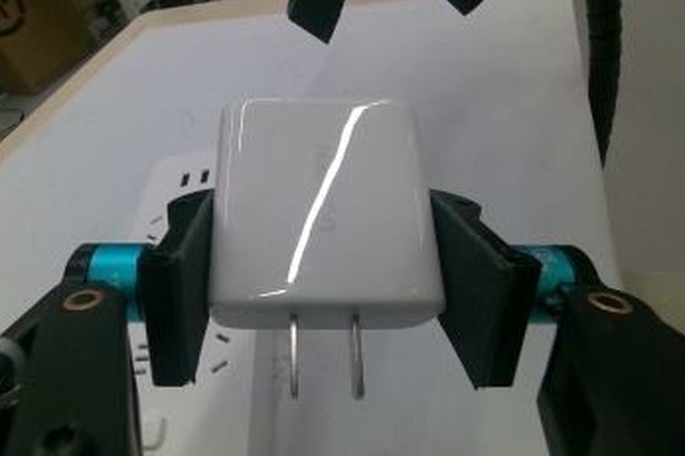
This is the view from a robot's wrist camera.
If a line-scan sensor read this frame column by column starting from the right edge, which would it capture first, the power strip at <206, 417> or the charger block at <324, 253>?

the charger block

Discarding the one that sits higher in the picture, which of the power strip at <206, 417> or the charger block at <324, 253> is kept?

the power strip

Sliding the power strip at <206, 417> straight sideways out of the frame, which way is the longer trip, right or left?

right

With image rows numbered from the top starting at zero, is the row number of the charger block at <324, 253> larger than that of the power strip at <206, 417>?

no

